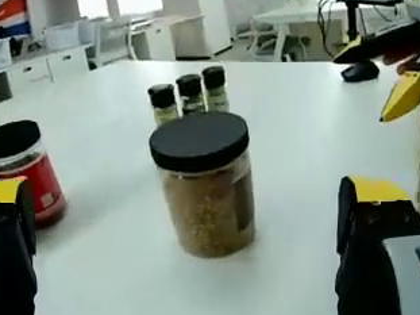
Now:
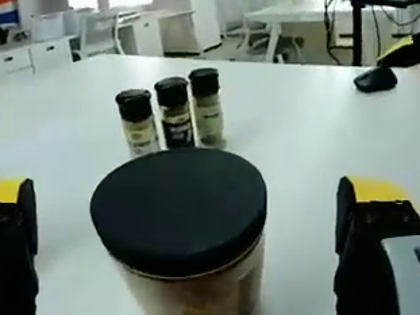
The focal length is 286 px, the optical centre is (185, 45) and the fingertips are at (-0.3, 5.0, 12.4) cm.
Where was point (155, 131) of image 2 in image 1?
[178, 115]
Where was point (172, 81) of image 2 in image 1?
[188, 77]
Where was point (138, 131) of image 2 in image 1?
[165, 115]
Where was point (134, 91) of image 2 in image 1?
[160, 85]
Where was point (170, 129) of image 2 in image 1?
[189, 113]
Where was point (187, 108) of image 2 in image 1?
[201, 97]
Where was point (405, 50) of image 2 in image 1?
[355, 50]
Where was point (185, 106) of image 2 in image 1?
[199, 95]
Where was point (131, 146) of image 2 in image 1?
[160, 124]
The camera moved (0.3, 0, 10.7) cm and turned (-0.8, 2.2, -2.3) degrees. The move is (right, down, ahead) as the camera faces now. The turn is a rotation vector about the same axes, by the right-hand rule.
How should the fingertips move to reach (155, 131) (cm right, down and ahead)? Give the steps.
Same point in image 1: (178, 115)
Lens distortion: small
Corrected for the turn = (178, 115) rotated by (0.8, -2.2, 2.3) degrees = (164, 110)
Parallax in y = 110 - 131 = -21 px
Pixels from centre = 110 - 45 = 65 px
Depth = (focal length · move down - pixels from centre · move ahead) / parallax = (286 · 0 - 65 · 10.7) / (-21) = (0 - 695.5) / (-21) = -695.5 / (-21) = 33.1 cm
Right of the camera ≈ -3.6 cm
Down from the camera ≈ 10.3 cm
From the fingertips = (right, down, depth) - fingertips = (-3.6, 10.3, 33.1) - (-0.3, 5.0, 12.4) = (-3.3, 5.3, 20.7) cm
Between the fingers? no
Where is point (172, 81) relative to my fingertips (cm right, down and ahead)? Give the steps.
Same point in image 1: (188, 77)
Lens distortion: small
Corrected for the turn = (188, 77) rotated by (0.8, -2.2, 2.3) degrees = (176, 73)
Parallax in y = 73 - 81 = -8 px, too small to triangulate
Estimated depth ≈ 34.8 cm
Right of the camera = (x - centre x) · depth / focal length = (172 - 185) · 34.8 / 286 = -1.6 cm
Down from the camera = (y - centre y) · depth / focal length = (81 - 45) · 34.8 / 286 = 4.4 cm
From the fingertips = (right, down, depth) - fingertips = (-1.6, 4.4, 34.8) - (-0.3, 5.0, 12.4) = (-1.3, -0.6, 22.4) cm
Between the fingers? no
